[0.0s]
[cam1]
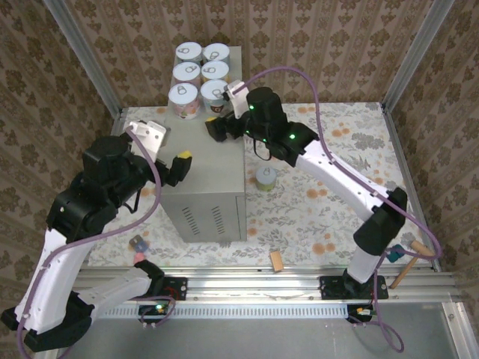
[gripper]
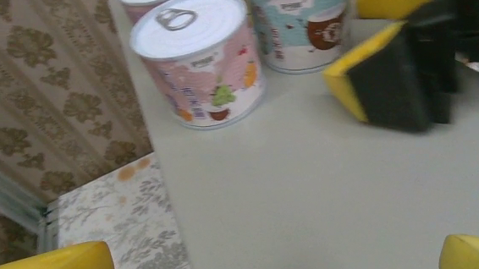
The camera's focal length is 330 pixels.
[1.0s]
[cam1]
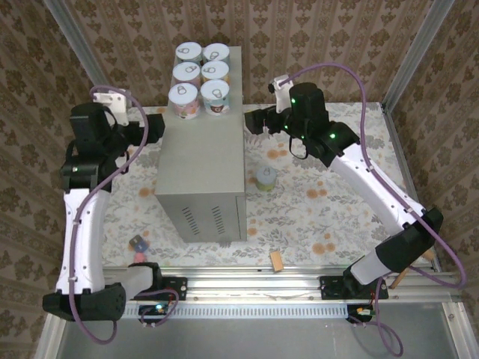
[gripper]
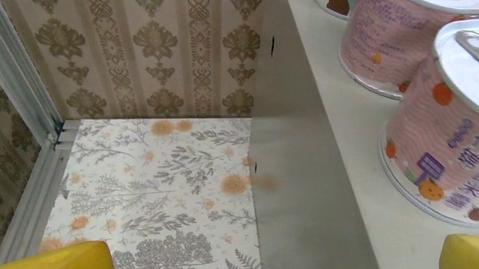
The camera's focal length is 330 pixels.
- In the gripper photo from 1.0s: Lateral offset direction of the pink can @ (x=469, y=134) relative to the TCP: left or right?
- Easy: right.
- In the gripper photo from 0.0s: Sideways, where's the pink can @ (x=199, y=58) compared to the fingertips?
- My estimate is 4.2 centimeters left.
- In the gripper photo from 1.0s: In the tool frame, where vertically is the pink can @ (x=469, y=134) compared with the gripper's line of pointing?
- Just 1.9 centimeters up.
